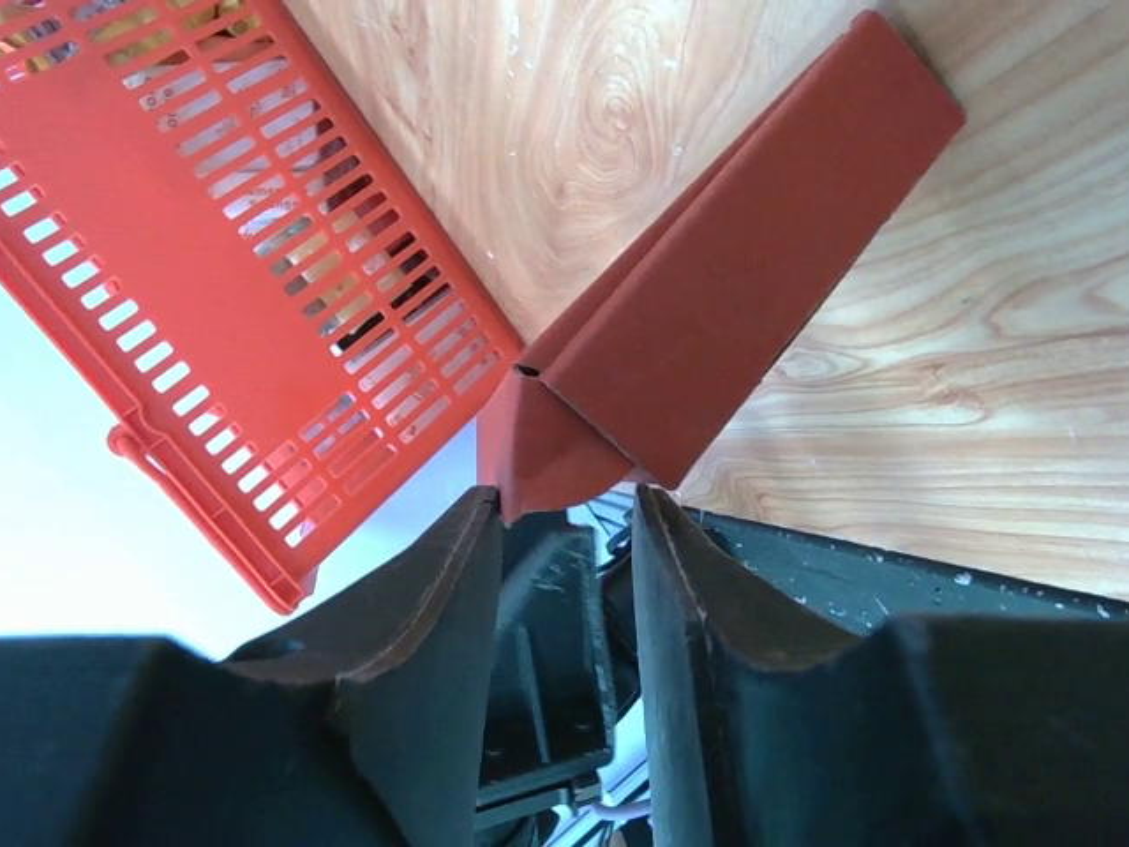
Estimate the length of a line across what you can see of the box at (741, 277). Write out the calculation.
Actual size ~ 10.2 cm
Opposite edges: (505, 514), (939, 80)
Apparent size = sqrt((939 - 505)**2 + (514 - 80)**2) = 614 px
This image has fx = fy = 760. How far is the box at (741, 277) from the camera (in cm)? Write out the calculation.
Distance from the camera = focal length * actual size / apparent size = 760 * 10.2 / 614 = 12.6 cm
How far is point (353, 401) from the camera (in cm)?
50.7
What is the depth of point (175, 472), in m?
0.461
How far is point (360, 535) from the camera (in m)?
0.791
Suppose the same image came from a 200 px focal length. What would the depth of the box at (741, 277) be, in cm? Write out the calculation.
Distance from the camera = focal length * actual size / apparent size = 200 * 10.2 / 614 = 3.3 cm
